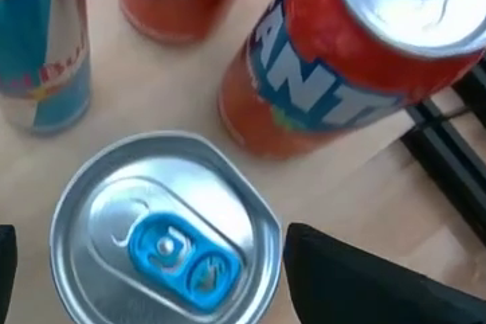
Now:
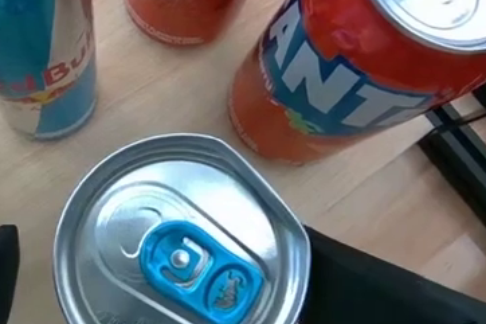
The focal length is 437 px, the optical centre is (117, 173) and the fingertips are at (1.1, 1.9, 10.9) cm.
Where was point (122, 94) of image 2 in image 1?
[117, 90]
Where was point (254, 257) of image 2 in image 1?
[232, 245]
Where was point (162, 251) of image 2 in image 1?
[149, 239]
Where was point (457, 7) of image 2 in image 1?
[425, 14]
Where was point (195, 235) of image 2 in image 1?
[179, 225]
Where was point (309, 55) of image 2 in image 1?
[291, 57]
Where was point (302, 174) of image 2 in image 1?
[289, 168]
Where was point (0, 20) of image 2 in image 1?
out of view
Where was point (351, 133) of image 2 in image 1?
[332, 130]
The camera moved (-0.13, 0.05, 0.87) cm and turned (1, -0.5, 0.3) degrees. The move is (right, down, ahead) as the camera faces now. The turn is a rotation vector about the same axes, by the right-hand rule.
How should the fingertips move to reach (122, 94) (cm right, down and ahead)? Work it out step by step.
In image 1: (117, 90)
Lens distortion: small
With the camera's turn undone = (117, 90) rotated by (-1, 0.5, -0.3) degrees = (120, 98)
Shift in y = 98 - 94 = 4 px, too small to triangulate
Estimated depth ≈ 23.4 cm
Right of the camera = (x - centre x) · depth / focal length = (122 - 117) · 23.4 / 437 = 0.3 cm
Down from the camera = (y - centre y) · depth / focal length = (94 - 173) · 23.4 / 437 = -4.2 cm
From the fingertips = (right, down, depth) - fingertips = (0.3, -4.2, 23.4) - (1.1, 1.9, 10.9) = (-0.8, -6.1, 12.5) cm
Between the fingers? no
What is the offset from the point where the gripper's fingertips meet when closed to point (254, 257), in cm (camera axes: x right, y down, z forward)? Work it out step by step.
In image 1: (232, 245)
Lens distortion: small
With the camera's turn undone = (232, 245) rotated by (-1, 0.5, -0.3) degrees = (237, 252)
Shift in x = 237 - 254 = -17 px
Pixels from centre = 237 - 117 = 120 px
Depth = (focal length · move right - pixels from centre · move ahead) / shift = (437 · (-0.13) - 120 · 0.87) / (-17) = (-56.81 - 104.4) / (-17) = -161.21 / (-17) = 9.5 cm
Right of the camera = (x - centre x) · depth / focal length = (254 - 117) · 9.5 / 437 = 3.0 cm
Down from the camera = (y - centre y) · depth / focal length = (257 - 173) · 9.5 / 437 = 1.8 cm
From the fingertips = (right, down, depth) - fingertips = (3.0, 1.8, 9.5) - (1.1, 1.9, 10.9) = (1.9, -0.1, -1.4) cm
Between the fingers? yes
